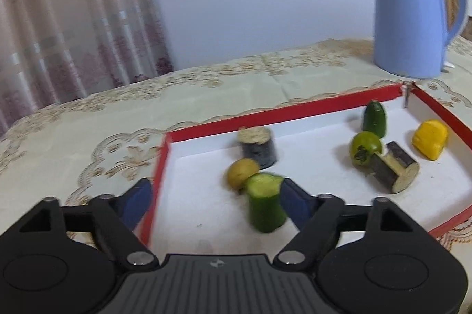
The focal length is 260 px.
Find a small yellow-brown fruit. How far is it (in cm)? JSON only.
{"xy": [241, 172], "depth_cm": 21.7}
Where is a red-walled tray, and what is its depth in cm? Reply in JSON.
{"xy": [205, 130], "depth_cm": 28.9}
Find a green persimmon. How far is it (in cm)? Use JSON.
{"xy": [365, 148], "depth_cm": 20.3}
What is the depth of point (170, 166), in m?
0.271
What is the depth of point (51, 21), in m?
0.718
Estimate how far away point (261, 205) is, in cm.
17.8
